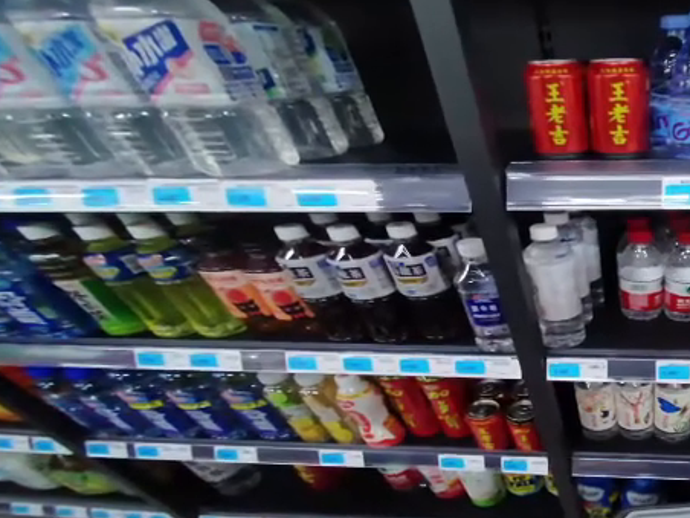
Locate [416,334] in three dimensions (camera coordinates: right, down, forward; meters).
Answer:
(0.077, 0.128, 0.704)

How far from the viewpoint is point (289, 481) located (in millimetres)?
1437

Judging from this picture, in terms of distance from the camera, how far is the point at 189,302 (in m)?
0.89

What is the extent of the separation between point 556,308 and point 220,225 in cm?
49.9

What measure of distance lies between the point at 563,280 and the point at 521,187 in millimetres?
157

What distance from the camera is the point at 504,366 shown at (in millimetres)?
627

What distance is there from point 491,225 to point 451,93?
0.475 feet

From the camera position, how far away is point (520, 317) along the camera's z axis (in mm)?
539

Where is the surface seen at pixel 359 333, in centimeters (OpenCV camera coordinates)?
(0.9, 13.0, 74.6)

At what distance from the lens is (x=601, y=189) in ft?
1.41

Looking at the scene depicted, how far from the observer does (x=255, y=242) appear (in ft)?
2.53

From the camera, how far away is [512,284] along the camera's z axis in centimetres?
52.3

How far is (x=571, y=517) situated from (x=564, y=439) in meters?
0.30

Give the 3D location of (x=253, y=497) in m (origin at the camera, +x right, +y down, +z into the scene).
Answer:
(-0.240, 0.804, 1.444)

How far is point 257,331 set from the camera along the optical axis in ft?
2.94

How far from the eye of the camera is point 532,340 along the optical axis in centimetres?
55.7
